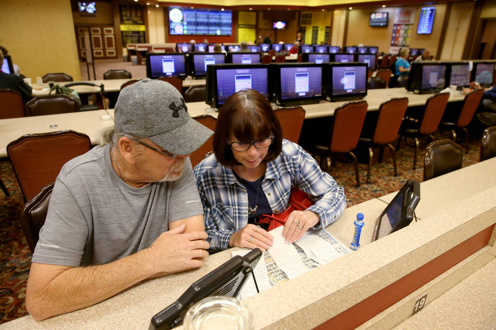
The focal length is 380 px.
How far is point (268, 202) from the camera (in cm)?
141.1
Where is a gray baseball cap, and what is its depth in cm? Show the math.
Position in the image: (158, 117)
Edges: (119, 94), (203, 143)
Size in the image = sqrt((203 - 119)^2 + (143 - 94)^2) = 97 px
Physical size ≈ 24.4 cm
Distance from the camera = focal length * physical size / size in the image = 380 * 24.4 / 97 = 95.6 cm
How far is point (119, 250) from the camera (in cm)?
108.9
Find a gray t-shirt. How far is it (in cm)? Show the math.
Position in the image: (109, 211)
Edges: (40, 231), (197, 191)
Size in the image = sqrt((197 - 40)^2 + (231 - 191)^2) = 162 px
Physical size ≈ 43.7 cm
Distance from the camera = focal length * physical size / size in the image = 380 * 43.7 / 162 = 102.5 cm
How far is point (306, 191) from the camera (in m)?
1.457
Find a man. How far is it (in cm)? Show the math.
Position in the image: (123, 207)
Edges: (43, 318), (182, 98)
Size in the image = sqrt((182 - 43)^2 + (318 - 98)^2) = 260 px
Physical size ≈ 67.6 cm
Distance from the camera = focal length * physical size / size in the image = 380 * 67.6 / 260 = 98.8 cm
